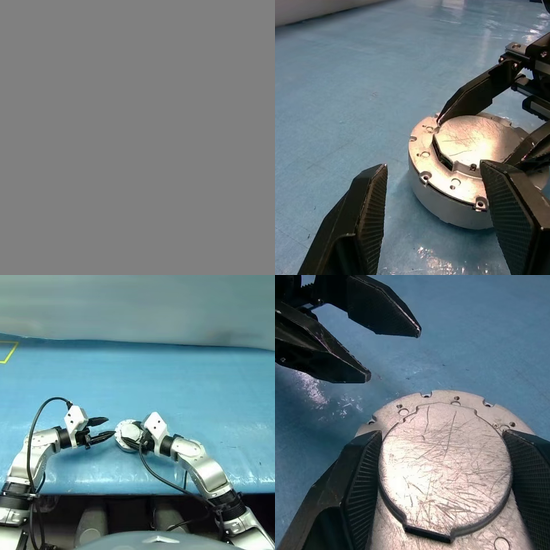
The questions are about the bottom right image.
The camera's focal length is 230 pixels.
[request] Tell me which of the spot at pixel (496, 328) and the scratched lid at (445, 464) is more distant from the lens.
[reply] spot at pixel (496, 328)
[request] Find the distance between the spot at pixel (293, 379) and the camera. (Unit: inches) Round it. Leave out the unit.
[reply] 8
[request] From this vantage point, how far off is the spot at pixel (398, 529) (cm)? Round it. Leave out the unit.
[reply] 8
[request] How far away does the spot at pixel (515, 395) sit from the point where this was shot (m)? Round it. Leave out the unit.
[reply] 0.18
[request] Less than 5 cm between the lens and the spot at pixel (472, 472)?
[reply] no
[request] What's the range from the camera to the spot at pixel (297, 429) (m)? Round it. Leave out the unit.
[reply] 0.16
